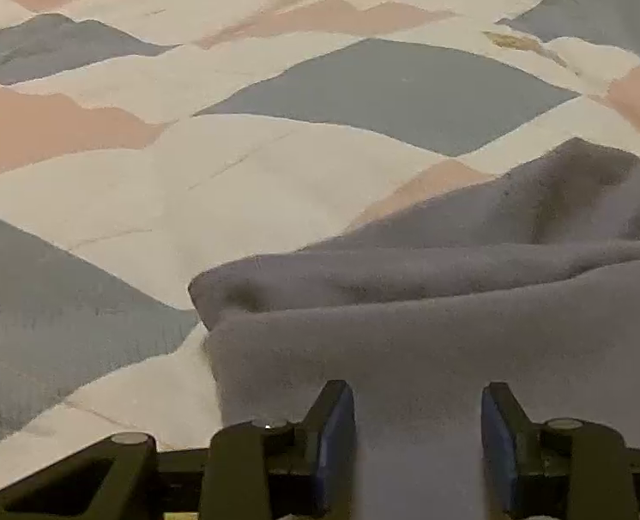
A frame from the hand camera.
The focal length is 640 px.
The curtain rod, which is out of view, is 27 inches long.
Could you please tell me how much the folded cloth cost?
Can't tell from the photo
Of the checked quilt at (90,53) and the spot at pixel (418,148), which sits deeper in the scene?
checked quilt at (90,53)
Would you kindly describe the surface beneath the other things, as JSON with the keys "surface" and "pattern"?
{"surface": "patterned fabric", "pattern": "grey, peach and cream diamond-like shapes"}
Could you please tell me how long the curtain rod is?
27 inches
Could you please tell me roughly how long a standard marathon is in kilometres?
About 42 kilometres
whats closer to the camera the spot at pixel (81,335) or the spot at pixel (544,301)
spot at pixel (544,301)
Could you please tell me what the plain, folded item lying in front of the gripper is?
A piece of grey fabric
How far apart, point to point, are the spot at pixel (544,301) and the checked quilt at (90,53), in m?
0.362
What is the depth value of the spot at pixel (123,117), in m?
0.340
